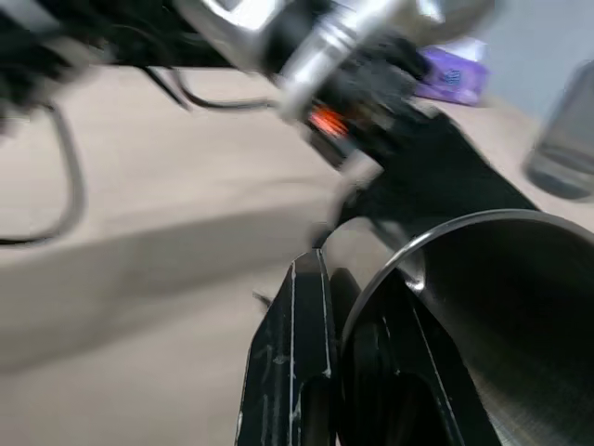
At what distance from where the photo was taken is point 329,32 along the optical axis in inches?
6.06

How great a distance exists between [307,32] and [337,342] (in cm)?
14.0

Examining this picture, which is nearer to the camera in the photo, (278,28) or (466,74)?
(278,28)

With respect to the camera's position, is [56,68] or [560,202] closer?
[56,68]

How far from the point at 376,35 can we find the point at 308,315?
13.6cm

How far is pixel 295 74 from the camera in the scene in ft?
0.514

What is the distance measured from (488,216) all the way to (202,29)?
16.0cm

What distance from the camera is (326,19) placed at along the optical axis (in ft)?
0.511

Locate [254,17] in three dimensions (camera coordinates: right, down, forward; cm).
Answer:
(-1.8, -9.0, 15.8)

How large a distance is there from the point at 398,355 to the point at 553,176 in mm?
453

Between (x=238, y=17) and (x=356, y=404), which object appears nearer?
(x=356, y=404)

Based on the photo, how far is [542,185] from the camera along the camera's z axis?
1.387 ft

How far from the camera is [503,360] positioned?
0.314 feet

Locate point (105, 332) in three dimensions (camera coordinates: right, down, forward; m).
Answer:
(-0.104, 0.059, 0.199)

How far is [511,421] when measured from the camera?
0.296ft

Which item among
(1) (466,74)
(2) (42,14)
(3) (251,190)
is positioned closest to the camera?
(2) (42,14)

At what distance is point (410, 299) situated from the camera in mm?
69

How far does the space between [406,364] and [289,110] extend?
5.03 inches

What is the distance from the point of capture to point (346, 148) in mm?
170

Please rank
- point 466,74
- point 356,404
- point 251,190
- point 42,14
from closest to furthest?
1. point 356,404
2. point 42,14
3. point 251,190
4. point 466,74

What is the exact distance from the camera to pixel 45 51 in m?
0.160

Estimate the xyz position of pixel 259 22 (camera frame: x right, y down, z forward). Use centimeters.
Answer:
(-1.6, -8.7, 15.8)

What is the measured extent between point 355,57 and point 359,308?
0.126 meters
